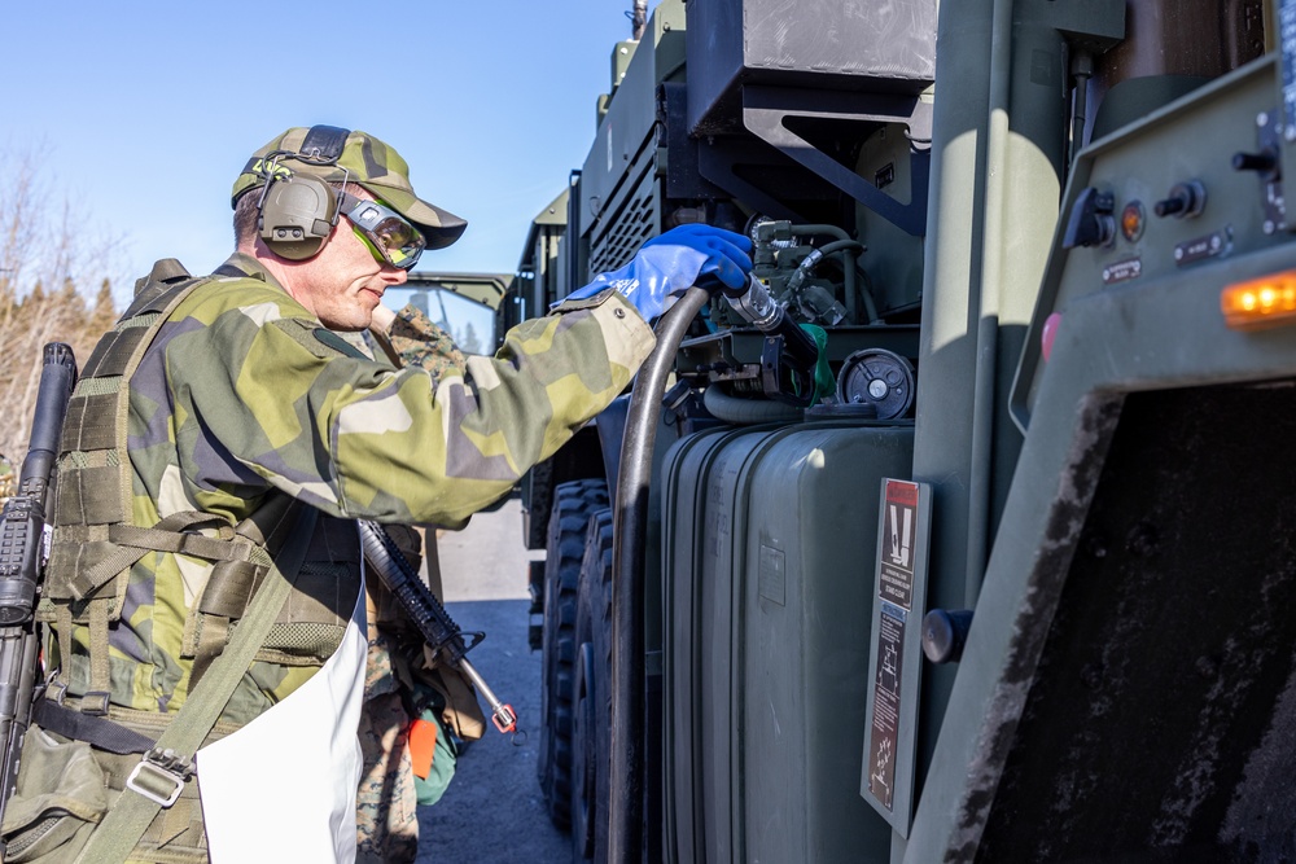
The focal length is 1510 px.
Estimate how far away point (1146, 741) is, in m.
1.405
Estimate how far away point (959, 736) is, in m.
1.329
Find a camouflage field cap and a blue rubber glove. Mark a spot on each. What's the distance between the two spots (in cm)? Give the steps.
Camouflage field cap: pixel (353, 167), depth ~ 193.8 cm
Blue rubber glove: pixel (675, 267), depth ~ 193.7 cm
Offset across the image ~ 43.4 cm
Depth offset = 193.8 - 193.7 = 0.1 cm
Total distance = sqrt(offset across the image**2 + depth offset**2) = sqrt(43.4**2 + 0.1**2) = 43.4 cm
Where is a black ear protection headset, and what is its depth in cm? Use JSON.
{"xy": [300, 196], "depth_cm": 185.5}
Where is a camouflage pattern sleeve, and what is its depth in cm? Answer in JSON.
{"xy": [364, 406], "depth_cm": 160.7}
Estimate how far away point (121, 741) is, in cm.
172.6
